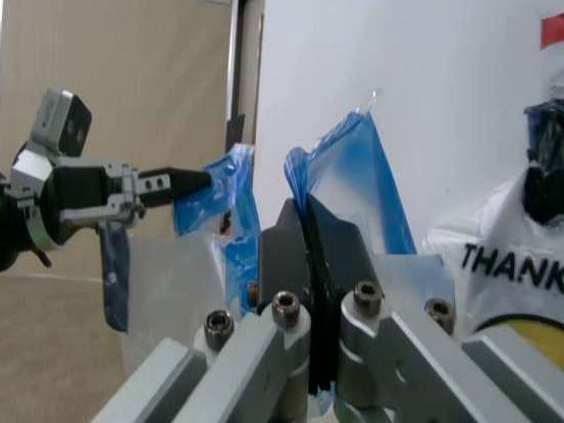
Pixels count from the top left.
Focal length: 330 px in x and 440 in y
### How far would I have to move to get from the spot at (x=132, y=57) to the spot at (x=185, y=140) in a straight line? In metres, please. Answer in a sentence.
It's about 0.49 meters.

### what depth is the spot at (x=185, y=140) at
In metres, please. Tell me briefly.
Estimated at 2.10 meters.

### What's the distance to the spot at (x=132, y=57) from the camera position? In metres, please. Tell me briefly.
Close to 1.98 meters.

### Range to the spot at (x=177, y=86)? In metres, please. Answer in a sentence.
It's 2.06 meters away.

